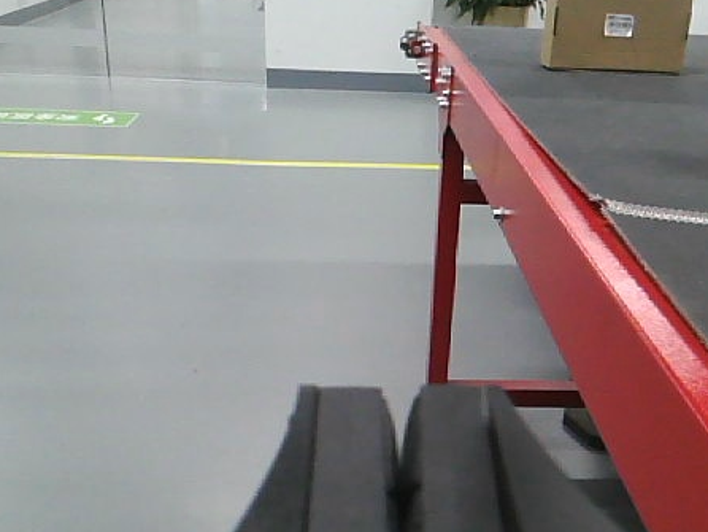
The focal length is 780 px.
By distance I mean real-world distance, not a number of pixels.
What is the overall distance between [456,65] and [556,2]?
0.179m

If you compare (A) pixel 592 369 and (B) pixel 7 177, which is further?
(B) pixel 7 177

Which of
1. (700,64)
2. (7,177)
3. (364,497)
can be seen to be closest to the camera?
(364,497)

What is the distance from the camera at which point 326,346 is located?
2068 mm

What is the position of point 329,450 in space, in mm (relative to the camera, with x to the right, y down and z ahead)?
(-3, 24, 104)

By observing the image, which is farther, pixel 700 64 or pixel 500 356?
pixel 500 356

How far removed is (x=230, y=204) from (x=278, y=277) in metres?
0.701

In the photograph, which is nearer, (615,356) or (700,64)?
(615,356)

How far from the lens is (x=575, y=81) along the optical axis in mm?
1021

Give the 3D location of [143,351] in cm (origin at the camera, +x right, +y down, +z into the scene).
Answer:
(-52.5, 21.4, 203.2)

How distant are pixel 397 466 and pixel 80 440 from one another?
67.65 inches

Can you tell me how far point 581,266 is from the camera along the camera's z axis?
58.4 centimetres

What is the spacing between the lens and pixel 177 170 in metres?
3.407

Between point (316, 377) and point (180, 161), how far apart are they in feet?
6.258

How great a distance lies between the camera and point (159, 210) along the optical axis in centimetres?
295.8

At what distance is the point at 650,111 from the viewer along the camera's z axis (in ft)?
3.006

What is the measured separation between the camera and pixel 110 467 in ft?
5.316

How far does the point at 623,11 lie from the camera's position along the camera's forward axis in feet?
3.515

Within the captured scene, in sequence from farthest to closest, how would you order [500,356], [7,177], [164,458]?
[7,177]
[500,356]
[164,458]

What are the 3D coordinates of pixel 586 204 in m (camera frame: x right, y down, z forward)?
(0.213, -0.057, 0.712)

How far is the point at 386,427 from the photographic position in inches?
4.27

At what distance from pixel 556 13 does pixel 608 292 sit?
2.202 ft

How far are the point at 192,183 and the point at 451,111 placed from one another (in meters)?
2.208
